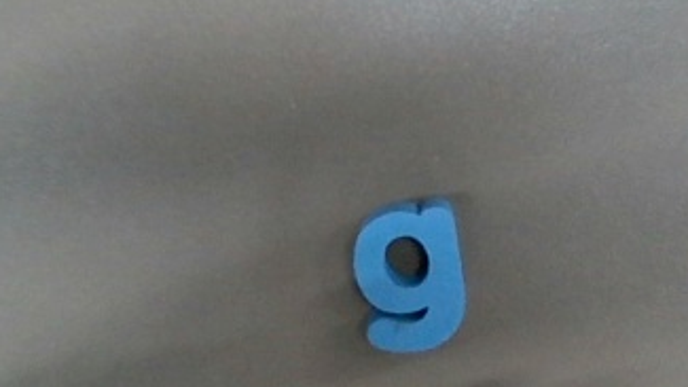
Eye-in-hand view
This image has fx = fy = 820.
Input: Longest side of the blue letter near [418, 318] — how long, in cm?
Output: Approximately 3.3 cm.
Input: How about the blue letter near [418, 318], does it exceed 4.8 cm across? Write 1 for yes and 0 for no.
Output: 0
